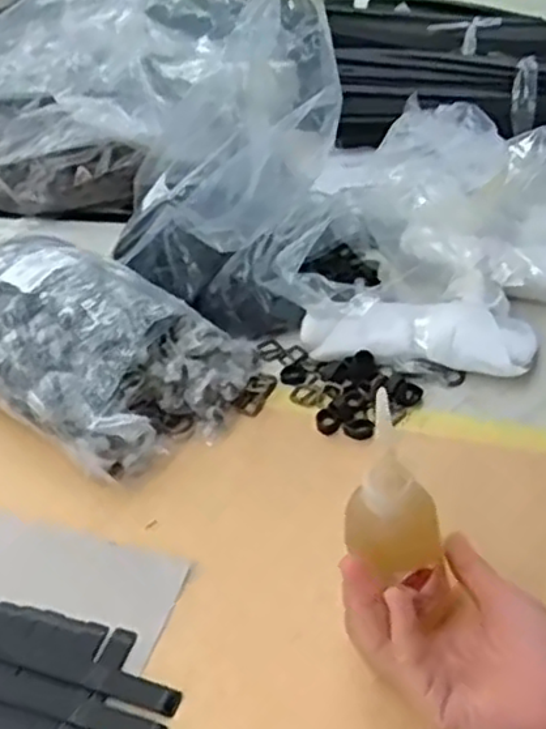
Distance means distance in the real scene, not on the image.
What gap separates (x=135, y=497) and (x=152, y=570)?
7.6 centimetres

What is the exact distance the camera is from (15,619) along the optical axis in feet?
1.752

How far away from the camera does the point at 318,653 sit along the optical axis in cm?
49.4

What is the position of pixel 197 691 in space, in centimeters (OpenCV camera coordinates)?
(-4.4, 19.6, 48.6)

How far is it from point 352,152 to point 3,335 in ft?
1.434

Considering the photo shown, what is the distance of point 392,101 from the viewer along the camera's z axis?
2.928 feet

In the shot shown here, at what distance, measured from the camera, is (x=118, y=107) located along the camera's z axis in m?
0.833

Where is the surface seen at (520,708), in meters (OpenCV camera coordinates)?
(0.121, 0.169, 0.385)

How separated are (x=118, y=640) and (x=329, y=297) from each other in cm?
31.8

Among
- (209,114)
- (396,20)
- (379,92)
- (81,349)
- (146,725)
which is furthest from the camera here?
(396,20)

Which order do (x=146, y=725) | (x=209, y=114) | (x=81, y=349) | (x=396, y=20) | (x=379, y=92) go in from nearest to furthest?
(x=146, y=725) → (x=81, y=349) → (x=209, y=114) → (x=379, y=92) → (x=396, y=20)

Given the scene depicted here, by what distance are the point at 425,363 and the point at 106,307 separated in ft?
0.815

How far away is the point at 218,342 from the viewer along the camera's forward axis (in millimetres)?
639

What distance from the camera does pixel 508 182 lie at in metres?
0.703

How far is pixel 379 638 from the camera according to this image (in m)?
0.413

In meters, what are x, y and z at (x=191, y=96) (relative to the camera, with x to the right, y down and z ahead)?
(-0.079, -0.266, 0.825)

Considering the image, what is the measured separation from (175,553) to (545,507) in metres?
0.266

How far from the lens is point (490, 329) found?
64.3 cm

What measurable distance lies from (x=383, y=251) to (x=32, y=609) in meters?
0.415

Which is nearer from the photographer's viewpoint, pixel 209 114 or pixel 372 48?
pixel 209 114

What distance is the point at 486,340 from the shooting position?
2.090 ft

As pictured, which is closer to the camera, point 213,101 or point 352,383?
point 352,383

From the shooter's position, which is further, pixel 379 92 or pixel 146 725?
pixel 379 92
